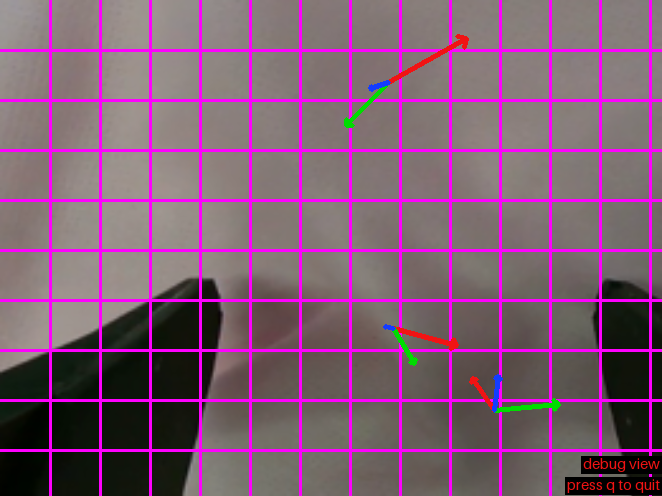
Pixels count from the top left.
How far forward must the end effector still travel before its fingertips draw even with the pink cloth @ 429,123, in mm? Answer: Estimated 29 mm.
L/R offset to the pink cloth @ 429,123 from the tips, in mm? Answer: Just about 5 mm right.
